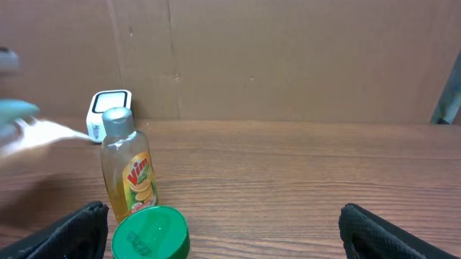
Of the green ribbed lid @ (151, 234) and the silver cap @ (117, 116), the object farther from the gripper's fingertips is the silver cap.
The gripper backs away from the bottle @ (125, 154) by moving to the right.
The way the bottle must go, vertically in the frame, to land at the green ribbed lid is down.
